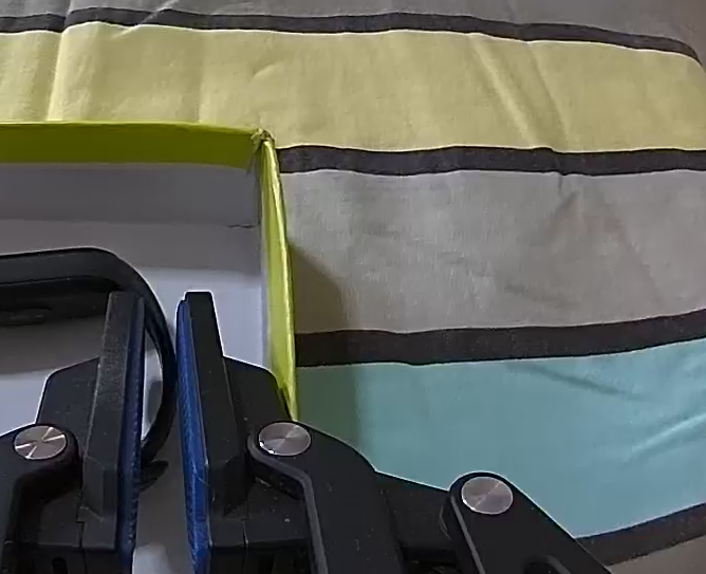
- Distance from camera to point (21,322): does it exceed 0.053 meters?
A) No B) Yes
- B) Yes
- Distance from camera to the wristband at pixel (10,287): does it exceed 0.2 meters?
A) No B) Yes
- A) No
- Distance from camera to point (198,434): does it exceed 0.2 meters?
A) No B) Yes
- A) No
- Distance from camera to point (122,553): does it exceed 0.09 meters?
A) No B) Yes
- A) No
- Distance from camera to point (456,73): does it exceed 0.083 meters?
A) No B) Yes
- B) Yes
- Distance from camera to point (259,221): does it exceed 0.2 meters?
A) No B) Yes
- A) No
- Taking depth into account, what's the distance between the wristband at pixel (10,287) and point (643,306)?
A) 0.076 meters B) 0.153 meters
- B) 0.153 meters
